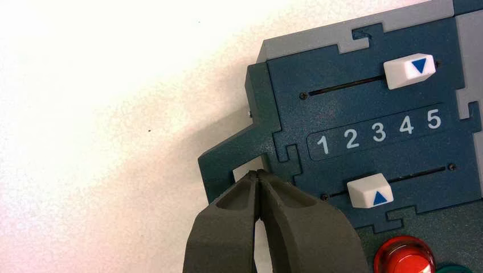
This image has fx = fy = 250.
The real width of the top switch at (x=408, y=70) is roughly 1.4 cm.
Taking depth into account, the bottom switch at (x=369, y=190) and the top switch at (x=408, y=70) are 6.3 cm apart.
